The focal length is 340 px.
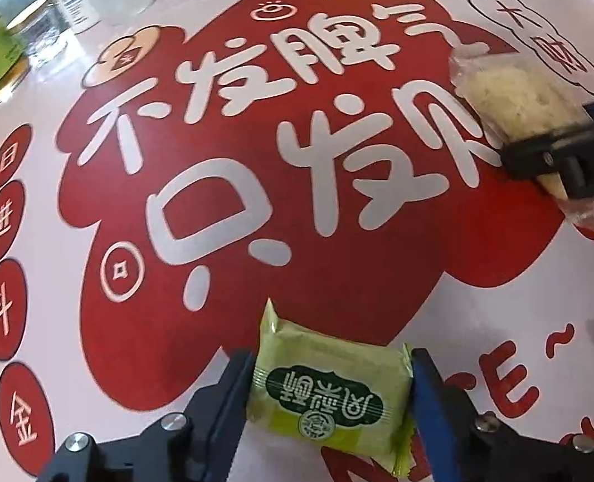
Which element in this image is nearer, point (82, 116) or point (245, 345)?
point (245, 345)

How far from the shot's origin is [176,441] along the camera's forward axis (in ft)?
0.23

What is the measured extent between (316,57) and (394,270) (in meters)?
0.14

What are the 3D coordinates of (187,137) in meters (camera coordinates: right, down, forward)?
(-0.059, -0.056, 0.173)

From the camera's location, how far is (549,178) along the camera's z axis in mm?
131

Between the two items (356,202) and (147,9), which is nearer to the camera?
(356,202)

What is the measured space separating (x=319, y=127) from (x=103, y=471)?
166 millimetres

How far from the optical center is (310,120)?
16.8 cm

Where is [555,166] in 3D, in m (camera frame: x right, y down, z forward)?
(0.105, -0.034, 0.110)

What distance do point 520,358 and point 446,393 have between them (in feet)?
0.19

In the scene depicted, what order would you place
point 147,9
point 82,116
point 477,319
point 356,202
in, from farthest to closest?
point 147,9, point 82,116, point 356,202, point 477,319

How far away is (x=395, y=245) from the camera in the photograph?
0.14 metres

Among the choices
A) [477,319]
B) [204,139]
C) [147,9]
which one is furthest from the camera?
[147,9]

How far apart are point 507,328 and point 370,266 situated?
0.06 metres

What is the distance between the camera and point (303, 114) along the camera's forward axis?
0.17 metres

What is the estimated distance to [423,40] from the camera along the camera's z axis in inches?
7.61

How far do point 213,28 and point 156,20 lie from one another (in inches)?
2.92

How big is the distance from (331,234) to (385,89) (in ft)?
0.31

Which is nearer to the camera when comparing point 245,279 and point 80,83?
point 245,279

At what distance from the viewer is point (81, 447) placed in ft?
0.20

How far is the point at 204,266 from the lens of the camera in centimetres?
14.3

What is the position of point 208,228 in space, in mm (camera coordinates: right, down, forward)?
(-40, -6, 150)

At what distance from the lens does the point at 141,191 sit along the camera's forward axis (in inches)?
6.40
